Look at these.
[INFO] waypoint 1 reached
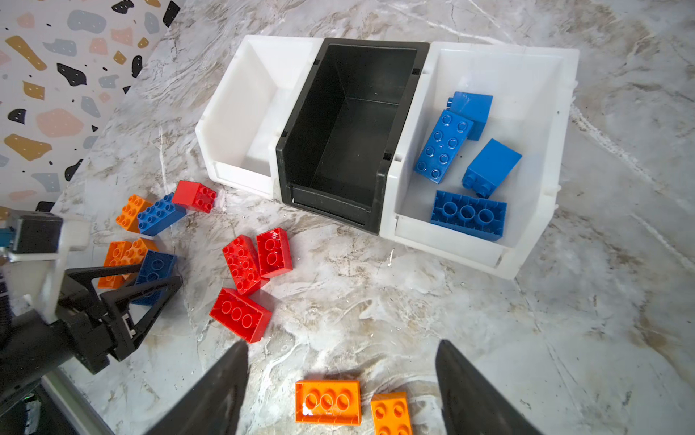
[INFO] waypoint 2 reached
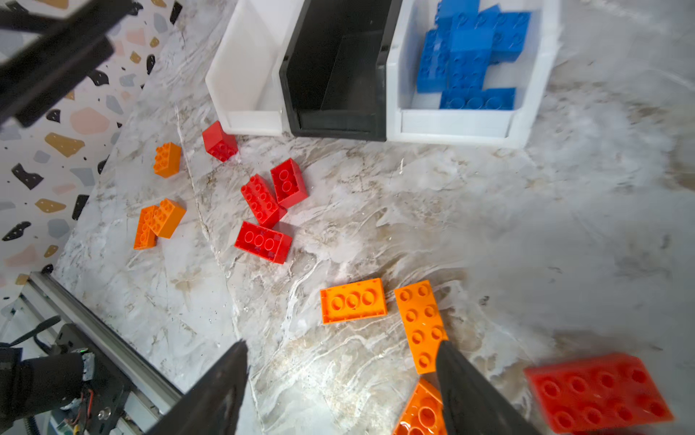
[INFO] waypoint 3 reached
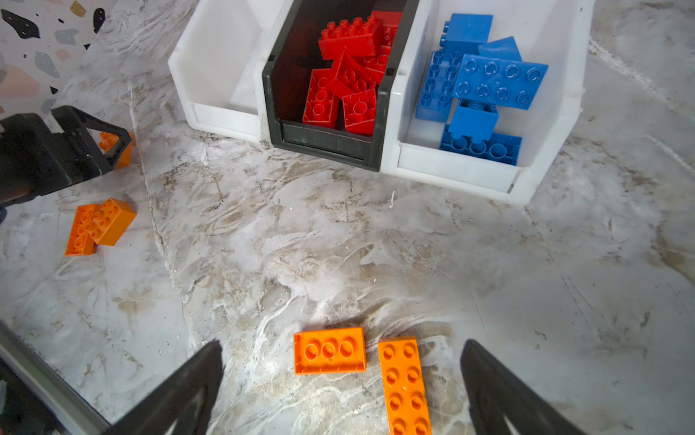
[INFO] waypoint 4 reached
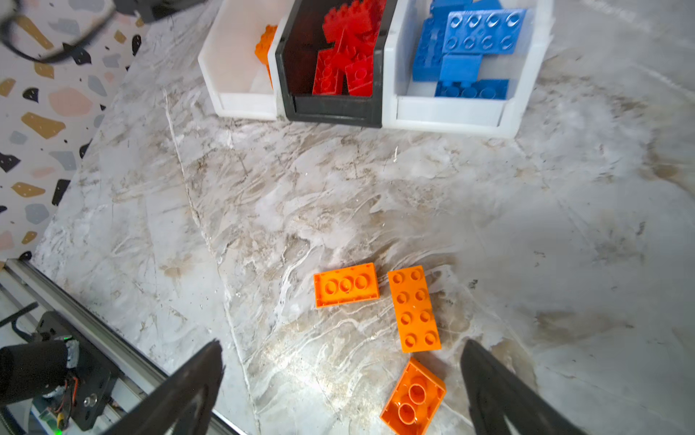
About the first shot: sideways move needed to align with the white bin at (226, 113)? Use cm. 14.7 to the left
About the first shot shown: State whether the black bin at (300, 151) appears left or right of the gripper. left
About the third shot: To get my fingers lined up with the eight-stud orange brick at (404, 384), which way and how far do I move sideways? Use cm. 5.0 to the right
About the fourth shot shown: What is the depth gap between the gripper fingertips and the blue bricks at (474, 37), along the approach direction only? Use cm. 21.4
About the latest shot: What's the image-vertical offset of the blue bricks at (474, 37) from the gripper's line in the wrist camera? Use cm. 12.4 up
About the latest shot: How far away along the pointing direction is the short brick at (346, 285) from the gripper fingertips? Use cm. 12.6
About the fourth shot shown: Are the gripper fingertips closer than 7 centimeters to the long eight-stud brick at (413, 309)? No.
